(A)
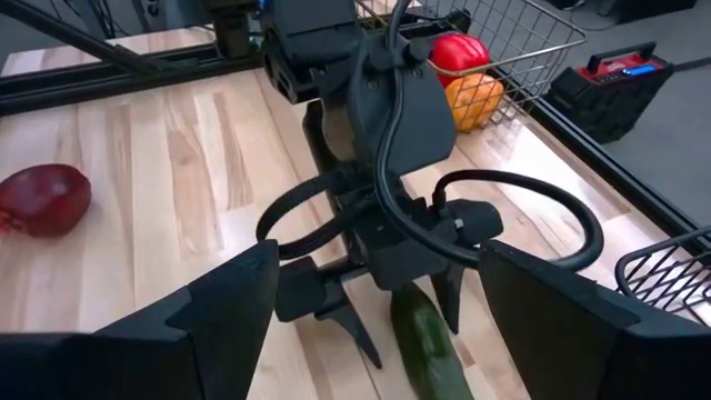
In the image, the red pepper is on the left.
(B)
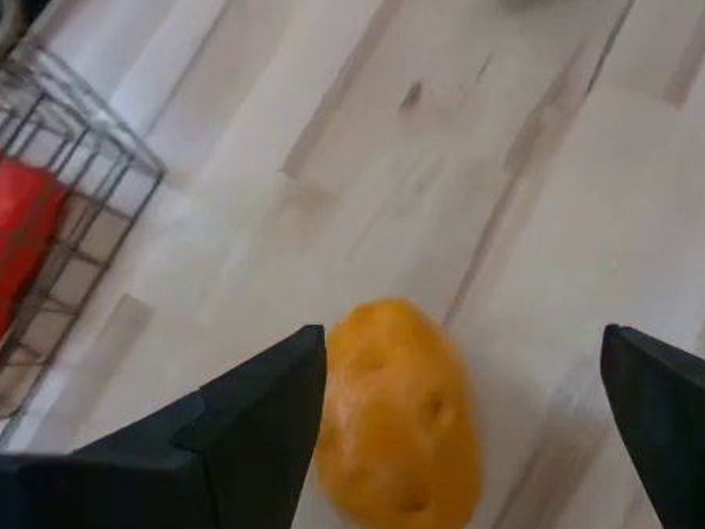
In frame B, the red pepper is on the left.
